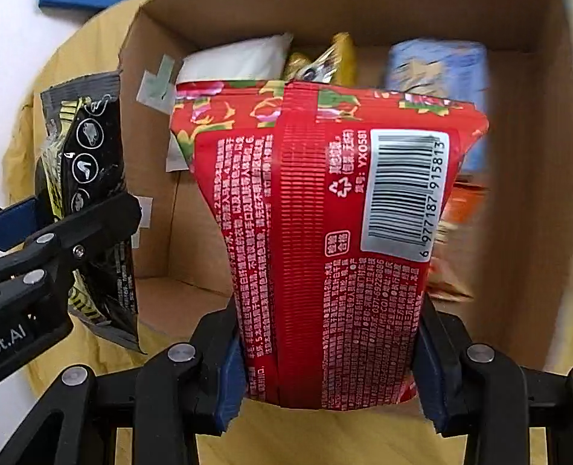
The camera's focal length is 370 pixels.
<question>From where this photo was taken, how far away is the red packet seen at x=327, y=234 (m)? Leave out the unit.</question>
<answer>0.083</answer>
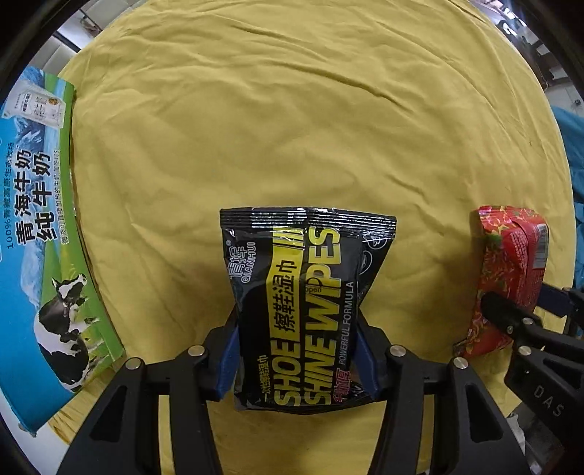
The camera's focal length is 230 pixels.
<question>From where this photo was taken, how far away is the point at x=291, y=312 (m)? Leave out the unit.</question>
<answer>0.089</answer>
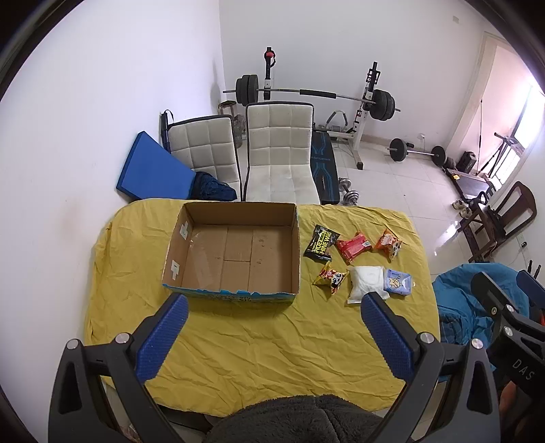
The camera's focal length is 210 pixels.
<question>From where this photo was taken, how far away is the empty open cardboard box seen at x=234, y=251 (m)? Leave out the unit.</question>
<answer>0.616</answer>
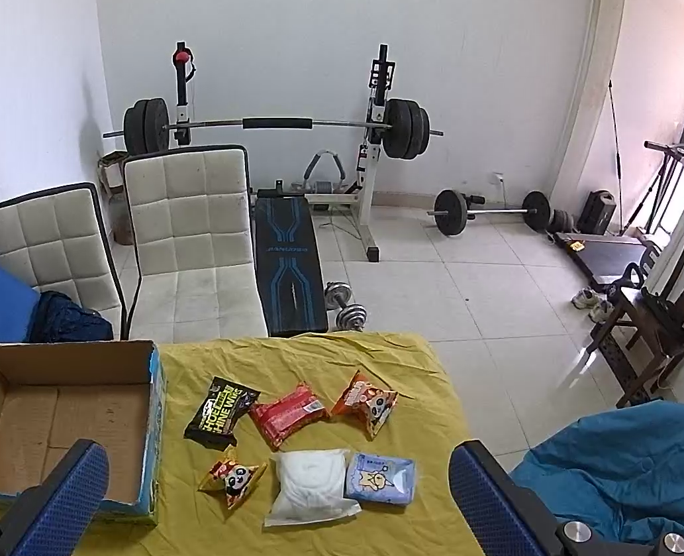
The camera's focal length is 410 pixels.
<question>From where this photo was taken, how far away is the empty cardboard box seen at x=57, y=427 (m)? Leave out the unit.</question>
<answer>0.525</answer>
